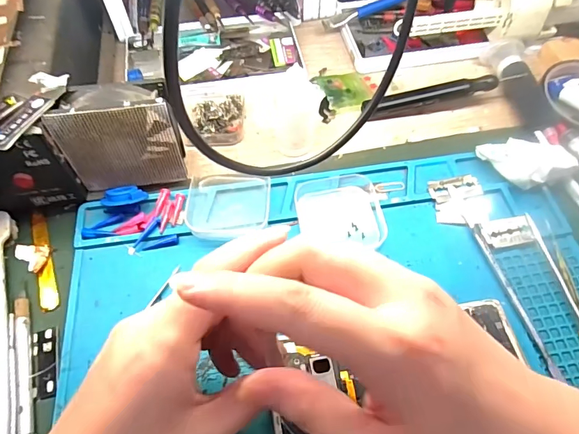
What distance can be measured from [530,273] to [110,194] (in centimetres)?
32.5

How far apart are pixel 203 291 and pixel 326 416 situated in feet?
0.229

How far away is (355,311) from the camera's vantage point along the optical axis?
5.72 inches

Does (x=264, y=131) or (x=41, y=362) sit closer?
(x=41, y=362)

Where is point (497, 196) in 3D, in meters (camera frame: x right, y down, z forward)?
(0.170, -0.016, 0.332)

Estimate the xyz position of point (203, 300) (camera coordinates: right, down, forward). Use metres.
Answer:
(-0.032, 0.031, 0.150)

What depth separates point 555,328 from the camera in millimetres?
279

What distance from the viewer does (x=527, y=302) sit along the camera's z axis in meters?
0.291

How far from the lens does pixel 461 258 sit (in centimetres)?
30.7

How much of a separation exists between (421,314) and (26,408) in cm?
24.6

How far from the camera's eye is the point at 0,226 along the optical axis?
0.310 m

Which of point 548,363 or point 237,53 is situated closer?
point 548,363

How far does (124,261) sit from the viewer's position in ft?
1.003

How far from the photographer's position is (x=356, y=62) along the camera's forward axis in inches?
16.54

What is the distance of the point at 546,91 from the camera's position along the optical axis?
386mm

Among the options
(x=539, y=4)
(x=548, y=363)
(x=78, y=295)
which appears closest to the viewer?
(x=548, y=363)

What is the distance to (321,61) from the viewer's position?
0.427 metres

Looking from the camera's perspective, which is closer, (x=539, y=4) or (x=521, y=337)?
(x=521, y=337)

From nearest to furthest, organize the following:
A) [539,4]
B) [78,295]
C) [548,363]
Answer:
[548,363] < [78,295] < [539,4]

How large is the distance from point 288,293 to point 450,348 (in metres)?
0.062

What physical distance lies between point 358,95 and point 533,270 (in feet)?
0.712

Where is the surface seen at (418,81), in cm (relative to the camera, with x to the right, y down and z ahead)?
(13.2, -13.9, 41.7)

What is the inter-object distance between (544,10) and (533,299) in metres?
0.276
